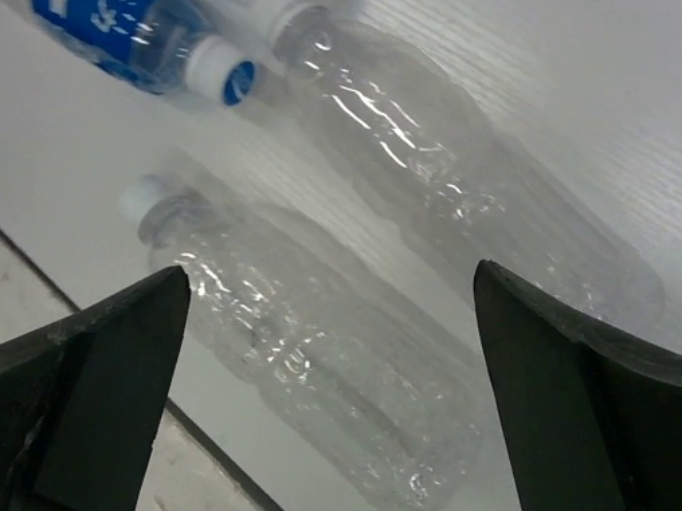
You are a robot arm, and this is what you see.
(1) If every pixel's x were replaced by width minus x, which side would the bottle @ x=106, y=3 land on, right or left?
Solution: right
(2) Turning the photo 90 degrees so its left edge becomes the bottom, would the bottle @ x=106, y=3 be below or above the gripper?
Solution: below
